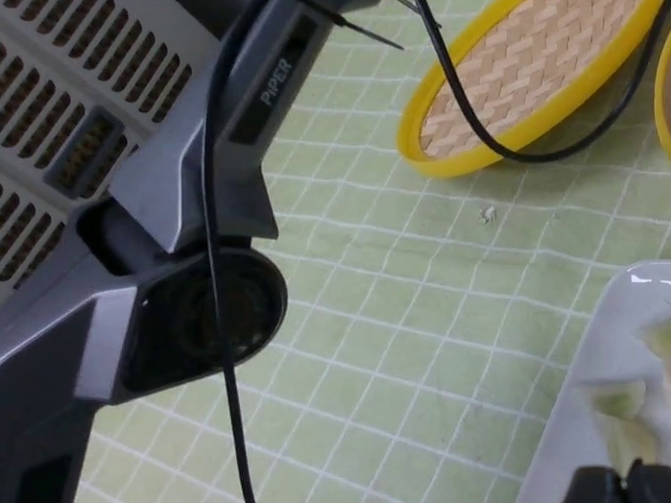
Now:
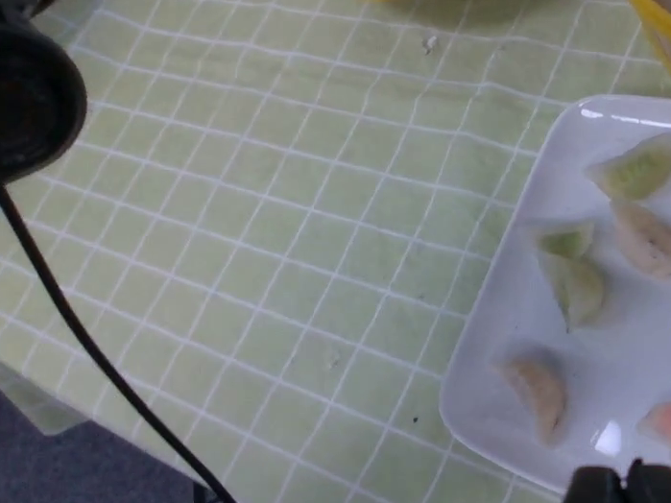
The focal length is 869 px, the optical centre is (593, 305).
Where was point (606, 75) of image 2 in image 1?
[653, 240]
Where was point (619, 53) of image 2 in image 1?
[666, 218]
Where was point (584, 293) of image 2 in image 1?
[637, 453]
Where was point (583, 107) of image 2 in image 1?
[632, 273]
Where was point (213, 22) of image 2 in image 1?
[288, 200]
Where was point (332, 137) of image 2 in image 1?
[395, 304]
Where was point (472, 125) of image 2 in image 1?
[527, 290]
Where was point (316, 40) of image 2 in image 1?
[381, 215]
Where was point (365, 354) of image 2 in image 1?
out of view
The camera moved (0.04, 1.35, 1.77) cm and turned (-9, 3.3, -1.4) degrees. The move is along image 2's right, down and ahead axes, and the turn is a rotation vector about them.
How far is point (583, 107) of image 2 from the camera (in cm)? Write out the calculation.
Same point in image 1: (632, 273)
Lens distortion: small
With the camera's turn undone = (632, 273) rotated by (9, -3.3, 1.4) degrees = (585, 135)
Disparity in y = 135 - 107 = 28 px
Pixels from centre = 135 - 305 = -170 px
Depth = (focal length * move down - pixels from centre * move ahead) / disparity = (869 * 1.35 - (-170) * 1.77) / 28 = (1173.15 - (-300.9)) / 28 = 1474.05 / 28 = 52.6 cm
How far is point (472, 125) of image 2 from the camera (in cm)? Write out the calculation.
Same point in image 1: (527, 290)
Lens distortion: small
With the camera's turn undone = (527, 290) rotated by (9, -3.3, 1.4) degrees = (477, 149)
Disparity in y = 149 - 125 = 24 px
Pixels from centre = 149 - 305 = -156 px
Depth = (focal length * move down - pixels from centre * move ahead) / disparity = (869 * 1.35 - (-156) * 1.77) / 24 = (1173.15 - (-276.12)) / 24 = 1449.27 / 24 = 60.4 cm
